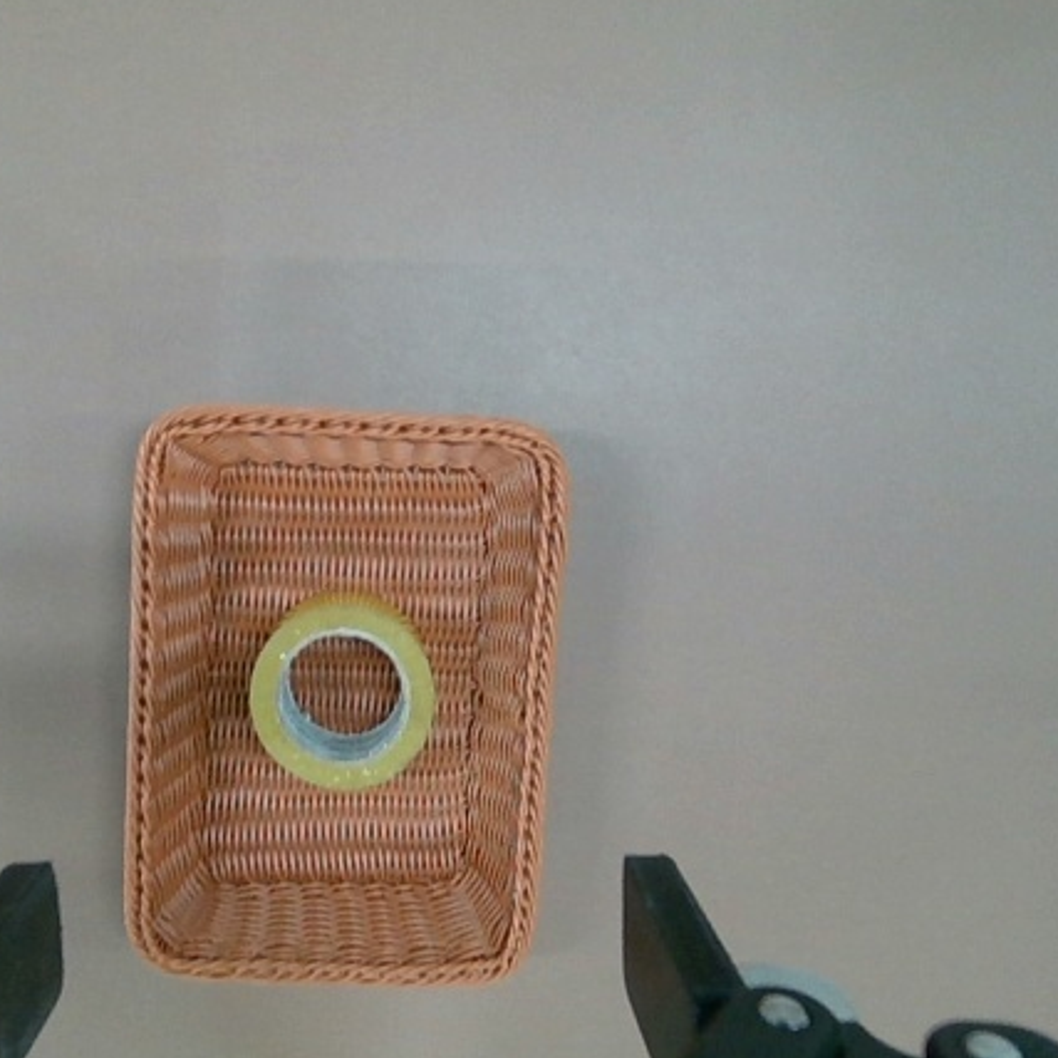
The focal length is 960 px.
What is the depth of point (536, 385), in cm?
59.6
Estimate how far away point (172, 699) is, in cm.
56.8
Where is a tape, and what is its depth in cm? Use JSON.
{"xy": [330, 759], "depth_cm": 58.3}
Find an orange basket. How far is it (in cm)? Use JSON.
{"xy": [263, 875], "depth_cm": 62.5}
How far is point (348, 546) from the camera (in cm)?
60.2
